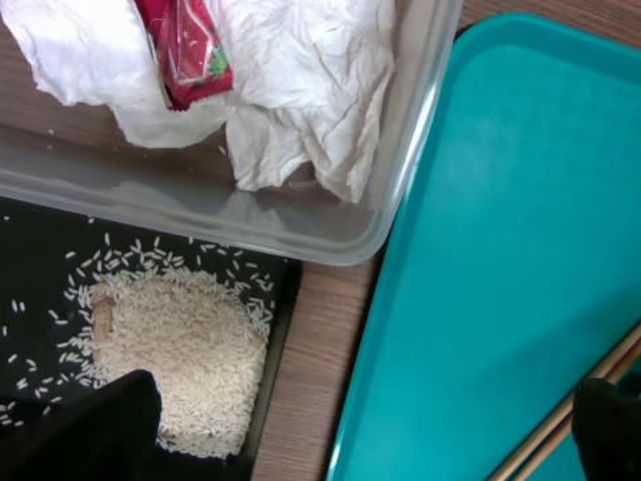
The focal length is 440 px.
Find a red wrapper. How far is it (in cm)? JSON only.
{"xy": [196, 75], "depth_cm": 21.9}
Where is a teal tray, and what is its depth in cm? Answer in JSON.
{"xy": [605, 171], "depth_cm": 28.8}
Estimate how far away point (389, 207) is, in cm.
18.1
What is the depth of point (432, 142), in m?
0.270
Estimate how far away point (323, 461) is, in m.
0.311
